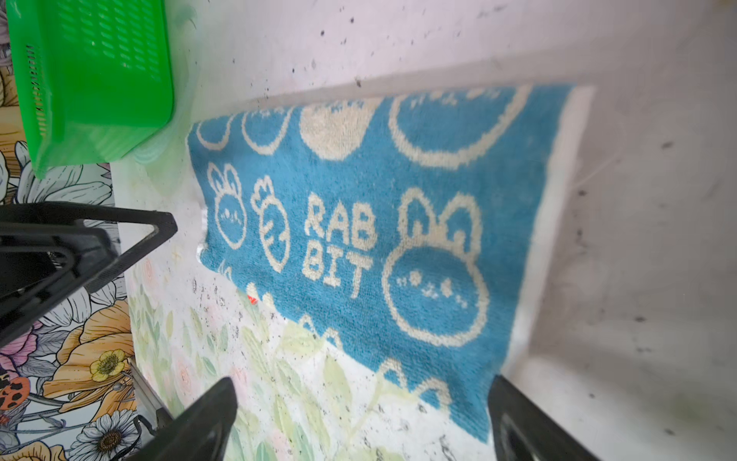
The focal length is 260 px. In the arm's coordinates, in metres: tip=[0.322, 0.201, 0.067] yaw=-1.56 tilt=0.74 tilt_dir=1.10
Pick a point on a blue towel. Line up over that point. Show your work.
Blue towel: at (372, 204)
Spot straight below the gripper: (413, 342)
Error right in the picture ≈ -0.021 m
Error up in the picture ≈ 0.063 m
Picture right, in the arm's axes = (cos(yaw), sin(yaw)) = (cos(-1.56), sin(-1.56)) = (0.011, -1.000)
Picture up, in the arm's axes = (-sin(yaw), cos(yaw)) = (1.000, 0.011)
Move = error right * picture right + error up * picture up = -0.021 * (0.011, -1.000) + 0.063 * (1.000, 0.011) = (0.063, 0.022) m
New position = tip + move = (0.322, 0.201) + (0.063, 0.022) = (0.385, 0.223) m
Length of the move = sqrt(0.063^2 + 0.022^2) = 0.067 m
Lined up before moving (within 0.02 m)? 0.067 >= 0.02, so no
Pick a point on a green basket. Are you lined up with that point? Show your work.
Green basket: at (90, 48)
Spot straight below the gripper: (413, 342)
Error right in the picture ≈ -0.280 m
Error up in the picture ≈ 0.186 m
Picture right, in the arm's axes = (cos(yaw), sin(yaw)) = (cos(-1.56), sin(-1.56)) = (0.011, -1.000)
Picture up, in the arm's axes = (-sin(yaw), cos(yaw)) = (1.000, 0.011)
Move = error right * picture right + error up * picture up = -0.280 * (0.011, -1.000) + 0.186 * (1.000, 0.011) = (0.183, 0.282) m
New position = tip + move = (0.322, 0.201) + (0.183, 0.282) = (0.505, 0.483) m
Length of the move = sqrt(0.183^2 + 0.282^2) = 0.336 m
Lined up (within 0.02 m)? 0.336 >= 0.02, so no
